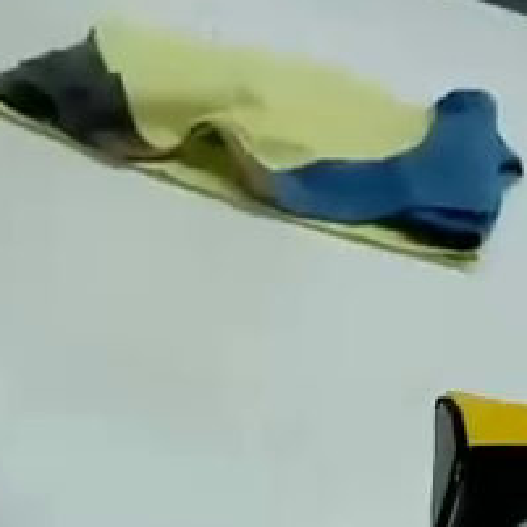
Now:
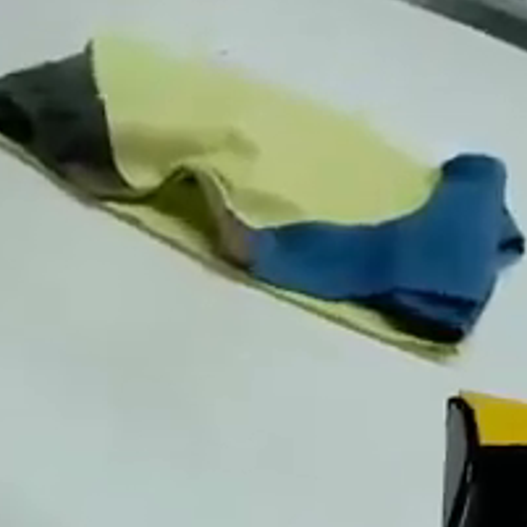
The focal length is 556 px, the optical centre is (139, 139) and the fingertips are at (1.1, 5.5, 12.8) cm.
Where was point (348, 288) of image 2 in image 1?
[368, 212]
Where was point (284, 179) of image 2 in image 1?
[295, 127]
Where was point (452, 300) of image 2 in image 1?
[465, 213]
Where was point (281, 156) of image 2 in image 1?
[289, 107]
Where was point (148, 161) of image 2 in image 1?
[166, 123]
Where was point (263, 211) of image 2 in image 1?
[281, 155]
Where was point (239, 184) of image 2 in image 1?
[256, 134]
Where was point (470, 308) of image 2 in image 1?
[483, 219]
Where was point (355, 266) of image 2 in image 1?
[371, 193]
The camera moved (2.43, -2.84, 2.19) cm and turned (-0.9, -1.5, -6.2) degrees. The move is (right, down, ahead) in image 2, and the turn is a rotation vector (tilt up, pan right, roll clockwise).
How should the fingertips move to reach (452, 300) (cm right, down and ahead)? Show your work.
Match in image 1: (465, 213)
Lens distortion: too large to triangulate
Depth ≈ 27.2 cm
Right of the camera ≈ 17.9 cm
Down from the camera ≈ 9.2 cm
Offset = (right, down, depth) - fingertips = (17.9, 9.2, 27.2) - (1.1, 5.5, 12.8) = (16.8, 3.7, 14.4) cm
Between the fingers? no
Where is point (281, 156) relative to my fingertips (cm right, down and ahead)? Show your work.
Match in image 1: (289, 107)
Lens distortion: small
Without the rotation = (289, 107) rotated by (0.9, 1.5, 6.2) degrees = (308, 115)
Parallax in y = 115 - 156 = -41 px
Pixels from centre = 115 - 139 = -24 px
Depth = (focal length × move down - pixels from centre × move ahead) / parallax = (556 × (-2.84) - (-24) × 2.19) / (-41) = (-1579.04 - (-52.56)) / (-41) = -1526.48 / (-41) = 37.2 cm
Right of the camera ≈ 9.8 cm
Down from the camera ≈ 1.1 cm
Offset = (right, down, depth) - fingertips = (9.8, 1.1, 37.2) - (1.1, 5.5, 12.8) = (8.7, -4.4, 24.4) cm
Between the fingers? no
